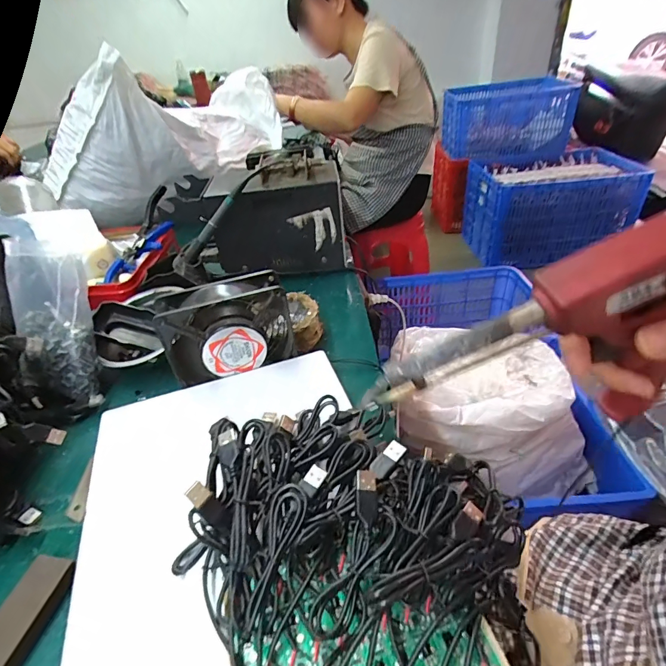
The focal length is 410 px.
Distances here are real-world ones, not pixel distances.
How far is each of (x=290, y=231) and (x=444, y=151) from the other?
2.160 m

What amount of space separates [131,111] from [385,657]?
0.777 metres

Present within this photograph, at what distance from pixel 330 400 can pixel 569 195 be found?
2115mm

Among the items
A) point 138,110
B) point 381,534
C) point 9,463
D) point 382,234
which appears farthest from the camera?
point 382,234

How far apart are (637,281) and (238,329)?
303 mm

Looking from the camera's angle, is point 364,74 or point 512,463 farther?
point 364,74

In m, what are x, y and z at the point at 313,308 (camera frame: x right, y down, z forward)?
(-0.024, -0.029, 0.489)

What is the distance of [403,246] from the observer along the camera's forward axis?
167.5cm

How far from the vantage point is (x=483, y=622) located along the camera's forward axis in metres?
0.228

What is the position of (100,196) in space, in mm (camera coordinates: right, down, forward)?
(-431, -254, 755)

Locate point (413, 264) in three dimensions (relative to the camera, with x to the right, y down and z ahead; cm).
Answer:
(36.0, -30.6, 182.4)

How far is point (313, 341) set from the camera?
0.479 meters

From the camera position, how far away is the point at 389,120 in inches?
49.21

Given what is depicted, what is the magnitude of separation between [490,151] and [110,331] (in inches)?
103.85

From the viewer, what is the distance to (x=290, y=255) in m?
0.603

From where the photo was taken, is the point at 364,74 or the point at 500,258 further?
the point at 500,258

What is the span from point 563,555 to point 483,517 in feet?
0.723

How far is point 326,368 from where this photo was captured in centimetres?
42.6

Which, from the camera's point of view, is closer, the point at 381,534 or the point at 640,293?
the point at 640,293

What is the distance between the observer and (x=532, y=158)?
7.639 feet

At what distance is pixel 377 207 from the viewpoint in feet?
4.551

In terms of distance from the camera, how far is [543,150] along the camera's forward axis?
234.7cm

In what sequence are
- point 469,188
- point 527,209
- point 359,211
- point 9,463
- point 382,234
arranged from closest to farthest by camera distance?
1. point 9,463
2. point 359,211
3. point 382,234
4. point 527,209
5. point 469,188
